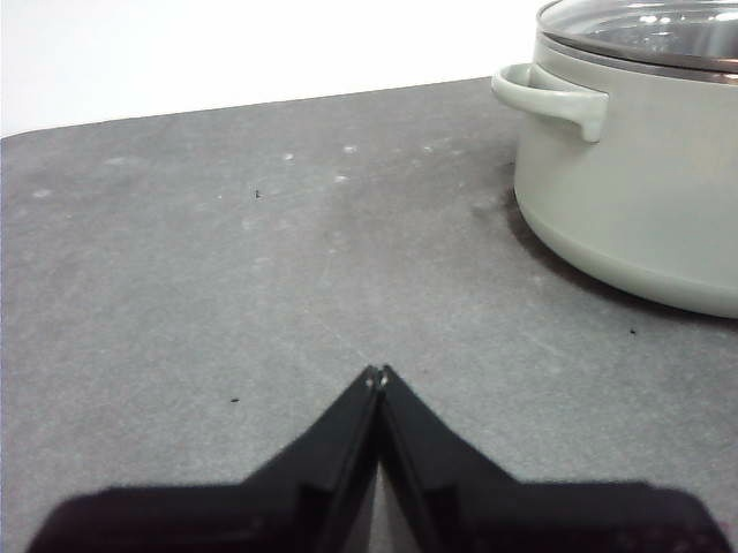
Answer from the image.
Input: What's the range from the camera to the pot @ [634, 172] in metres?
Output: 0.261 m
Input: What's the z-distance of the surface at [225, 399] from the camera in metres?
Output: 0.273 m
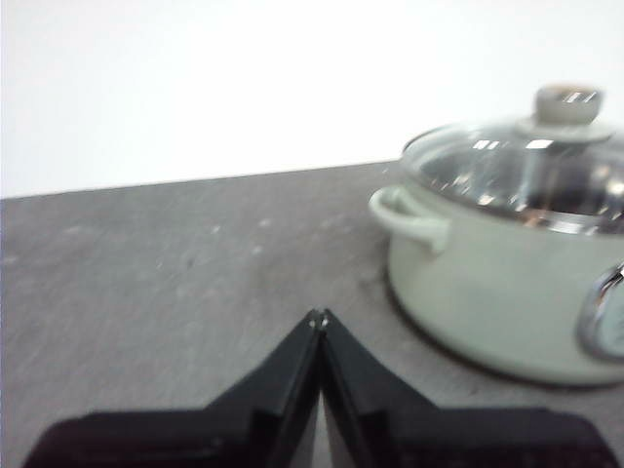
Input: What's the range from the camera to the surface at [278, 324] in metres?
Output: 0.404 m
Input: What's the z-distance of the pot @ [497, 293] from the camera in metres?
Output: 0.300 m
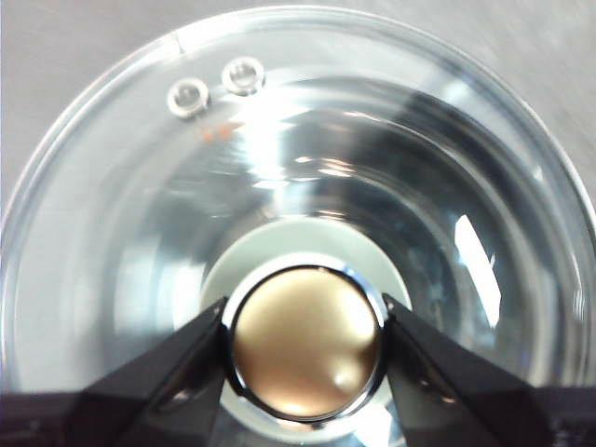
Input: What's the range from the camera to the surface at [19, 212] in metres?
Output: 0.189 m
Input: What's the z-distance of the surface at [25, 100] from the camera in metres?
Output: 0.394 m
